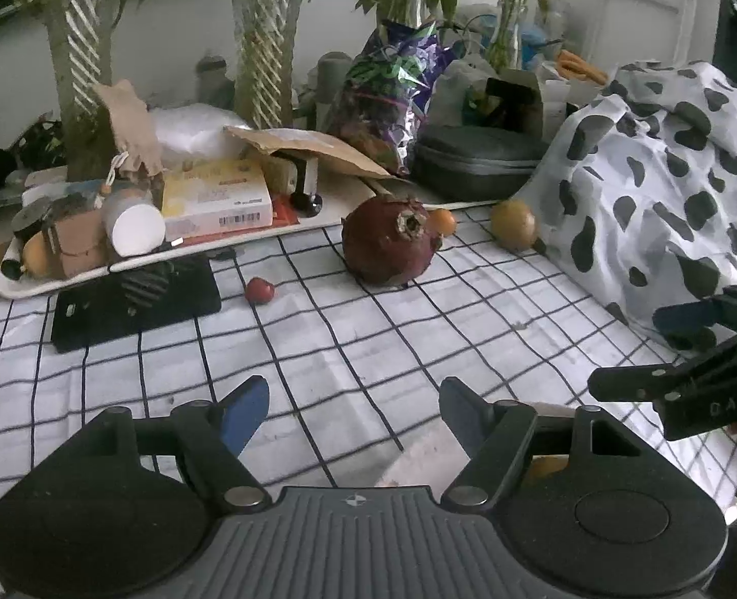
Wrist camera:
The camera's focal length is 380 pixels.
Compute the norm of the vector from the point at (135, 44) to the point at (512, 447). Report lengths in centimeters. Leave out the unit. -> 99.3
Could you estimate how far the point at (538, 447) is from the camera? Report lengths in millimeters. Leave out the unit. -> 84
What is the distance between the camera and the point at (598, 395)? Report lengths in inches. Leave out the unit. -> 6.6
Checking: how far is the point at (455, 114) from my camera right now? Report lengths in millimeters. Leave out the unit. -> 569
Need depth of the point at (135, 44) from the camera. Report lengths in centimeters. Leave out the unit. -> 60.3
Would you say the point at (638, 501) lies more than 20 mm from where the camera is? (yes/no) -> Yes
